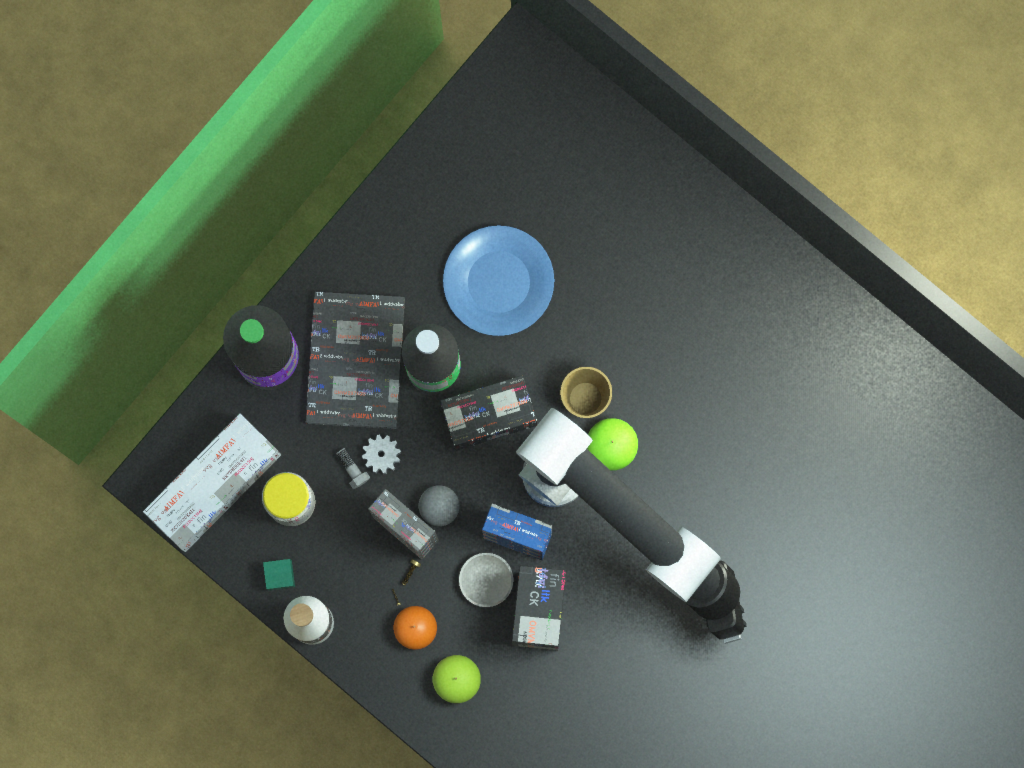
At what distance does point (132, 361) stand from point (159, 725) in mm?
625

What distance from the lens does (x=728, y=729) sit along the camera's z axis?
4976mm

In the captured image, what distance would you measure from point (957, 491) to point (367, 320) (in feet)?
2.806

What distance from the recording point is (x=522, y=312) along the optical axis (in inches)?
198.17

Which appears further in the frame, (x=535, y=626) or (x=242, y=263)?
(x=242, y=263)

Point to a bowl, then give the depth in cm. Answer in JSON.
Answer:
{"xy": [486, 579], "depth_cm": 499.8}

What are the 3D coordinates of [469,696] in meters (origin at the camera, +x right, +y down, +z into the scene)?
(-0.058, 0.428, 4.939)

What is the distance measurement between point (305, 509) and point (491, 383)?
328mm

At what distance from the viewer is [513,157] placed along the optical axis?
5.069 m

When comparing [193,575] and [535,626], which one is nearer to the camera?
[535,626]

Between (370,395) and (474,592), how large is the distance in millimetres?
310

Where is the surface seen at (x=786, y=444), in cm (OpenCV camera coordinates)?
(38.3, 8.4, 502.0)

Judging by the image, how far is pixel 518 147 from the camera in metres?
5.070

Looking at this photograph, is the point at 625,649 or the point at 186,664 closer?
the point at 625,649

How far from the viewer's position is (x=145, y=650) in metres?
5.869

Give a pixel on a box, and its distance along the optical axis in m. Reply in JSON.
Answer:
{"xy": [517, 531], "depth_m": 4.834}

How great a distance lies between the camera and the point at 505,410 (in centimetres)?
495.3

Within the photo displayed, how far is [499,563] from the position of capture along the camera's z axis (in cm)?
499.2

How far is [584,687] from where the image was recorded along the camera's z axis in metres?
4.984
